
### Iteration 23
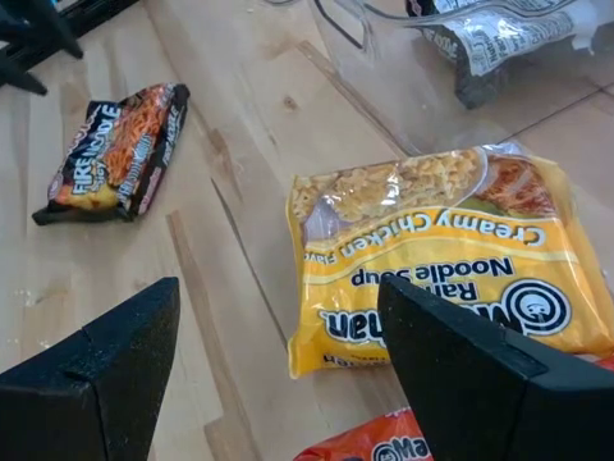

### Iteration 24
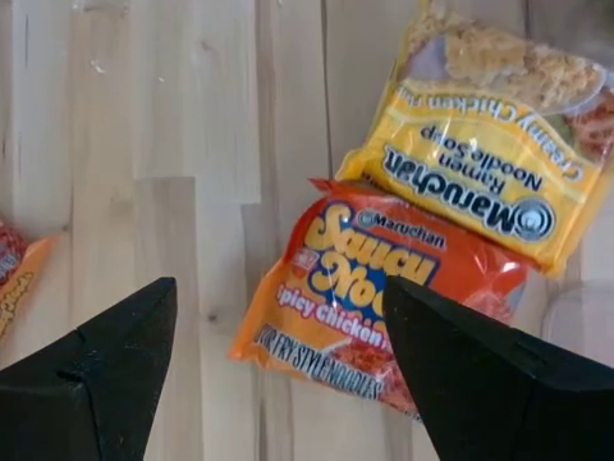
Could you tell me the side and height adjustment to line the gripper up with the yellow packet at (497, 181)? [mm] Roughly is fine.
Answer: right: 123 millimeters, then up: 1 millimeter
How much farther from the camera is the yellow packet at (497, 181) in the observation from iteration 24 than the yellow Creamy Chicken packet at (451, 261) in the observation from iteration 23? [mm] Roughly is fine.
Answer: 34 millimeters
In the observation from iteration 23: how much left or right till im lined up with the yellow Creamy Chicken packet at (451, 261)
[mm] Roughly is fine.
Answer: right: 81 millimeters
